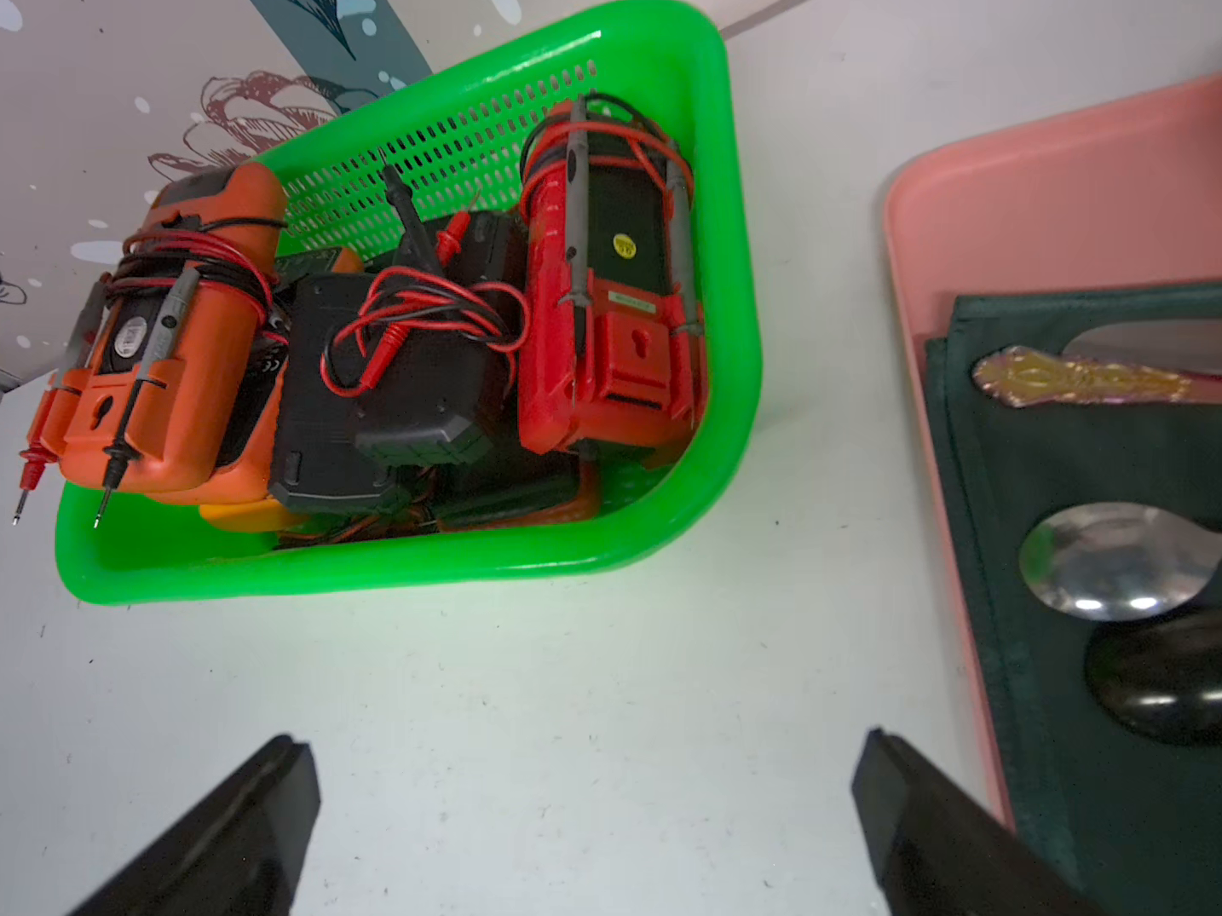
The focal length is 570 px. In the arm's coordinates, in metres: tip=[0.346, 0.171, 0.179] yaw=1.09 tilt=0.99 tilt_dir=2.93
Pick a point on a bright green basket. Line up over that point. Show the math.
Bright green basket: at (642, 49)
Where the gripper would land: (737, 757)
Gap right in the picture ≈ 0.000 m
Gap up in the picture ≈ 0.291 m
Picture right, in the arm's axes = (cos(yaw), sin(yaw)) = (cos(1.09), sin(1.09)) = (0.462, 0.887)
Picture up, in the arm's axes = (-sin(yaw), cos(yaw)) = (-0.887, 0.462)
Move = gap right * picture right + gap up * picture up = 0.000 * (0.462, 0.887) + 0.291 * (-0.887, 0.462) = (-0.258, 0.134) m
Target = tip + move = (0.346, 0.171) + (-0.258, 0.134) = (0.088, 0.305) m
Length of the move = sqrt((-0.258)^2 + 0.134^2) = 0.291 m
Lined up before moving (within 0.02 m)? 0.291 >= 0.02, so no
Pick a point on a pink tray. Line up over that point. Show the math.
Pink tray: at (1170, 184)
Where the gripper would land: (737, 757)
Gap right in the picture ≈ 0.208 m
Gap up in the picture ≈ 0.207 m
Picture right, in the arm's axes = (cos(yaw), sin(yaw)) = (cos(1.09), sin(1.09)) = (0.462, 0.887)
Picture up, in the arm's axes = (-sin(yaw), cos(yaw)) = (-0.887, 0.462)
Move = gap right * picture right + gap up * picture up = 0.208 * (0.462, 0.887) + 0.207 * (-0.887, 0.462) = (-0.088, 0.280) m
Target = tip + move = (0.346, 0.171) + (-0.088, 0.280) = (0.258, 0.451) m
Length of the move = sqrt((-0.088)^2 + 0.280^2) = 0.294 m
Lined up before moving (within 0.02 m)? 0.294 >= 0.02, so no
